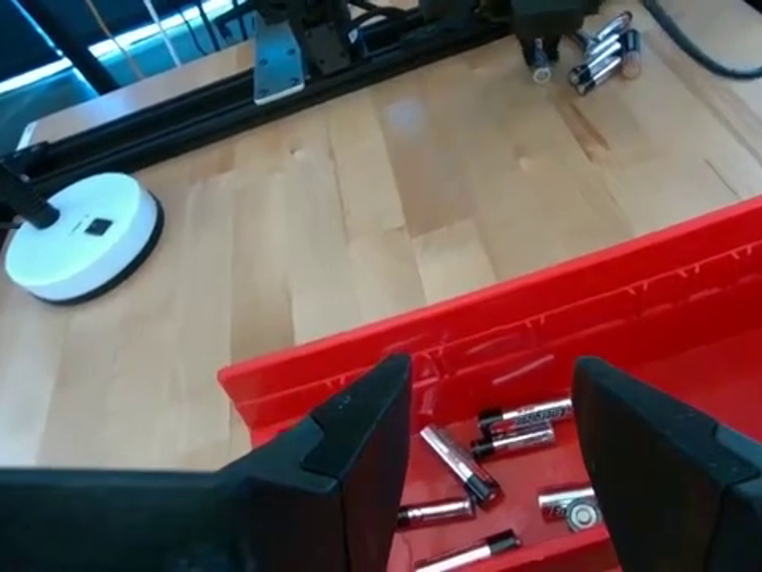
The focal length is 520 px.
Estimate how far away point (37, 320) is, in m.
0.418
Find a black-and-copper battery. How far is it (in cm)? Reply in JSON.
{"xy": [496, 420], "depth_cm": 26.9}
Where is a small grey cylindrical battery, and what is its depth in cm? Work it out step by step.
Position in the image: (478, 482)
Edge pixels: (423, 429), (493, 499)
Apparent span = sqrt((493 - 423)^2 + (499 - 429)^2) = 99 px
Physical span ≈ 5.0 cm
Distance = focal length * physical span / apparent span = 520 * 5.0 / 99 = 26.3 cm
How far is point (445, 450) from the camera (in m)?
0.266
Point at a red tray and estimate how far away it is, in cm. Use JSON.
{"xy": [756, 309], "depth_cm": 25.6}
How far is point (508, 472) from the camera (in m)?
0.265
